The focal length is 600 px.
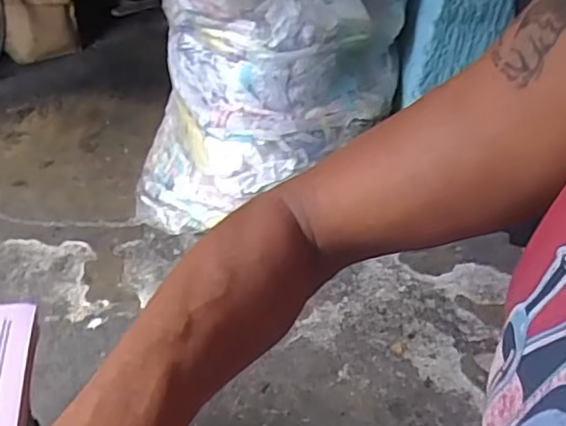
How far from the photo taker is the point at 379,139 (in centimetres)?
35.2

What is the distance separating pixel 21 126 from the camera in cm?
210.8

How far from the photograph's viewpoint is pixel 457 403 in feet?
4.522

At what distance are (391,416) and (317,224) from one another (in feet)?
3.654

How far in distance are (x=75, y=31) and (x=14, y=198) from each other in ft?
3.330

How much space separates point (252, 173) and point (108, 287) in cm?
48.9

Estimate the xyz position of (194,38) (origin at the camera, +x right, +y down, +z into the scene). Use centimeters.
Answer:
(-22.7, -44.1, 153.9)

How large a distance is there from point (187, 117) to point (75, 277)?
0.533 meters

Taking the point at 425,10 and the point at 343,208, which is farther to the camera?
the point at 425,10

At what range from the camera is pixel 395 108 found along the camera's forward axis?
1.661 metres

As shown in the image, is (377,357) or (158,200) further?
(158,200)

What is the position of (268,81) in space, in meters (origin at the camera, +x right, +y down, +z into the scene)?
(-0.038, -0.323, 1.501)

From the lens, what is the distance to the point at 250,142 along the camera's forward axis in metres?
1.588

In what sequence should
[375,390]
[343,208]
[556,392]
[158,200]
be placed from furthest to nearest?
[158,200], [375,390], [343,208], [556,392]

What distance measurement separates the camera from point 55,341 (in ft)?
4.610

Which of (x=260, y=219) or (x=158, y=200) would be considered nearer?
(x=260, y=219)

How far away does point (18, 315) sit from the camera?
1.463 feet

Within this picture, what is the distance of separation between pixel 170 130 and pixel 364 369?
0.963 metres

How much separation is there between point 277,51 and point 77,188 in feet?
2.590

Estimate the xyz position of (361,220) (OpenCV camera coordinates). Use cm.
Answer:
(4.4, 0.5, 33.8)

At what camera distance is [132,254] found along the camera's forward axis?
166.6cm

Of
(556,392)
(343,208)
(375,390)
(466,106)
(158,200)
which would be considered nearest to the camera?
(556,392)

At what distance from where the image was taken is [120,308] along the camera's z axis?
1511mm
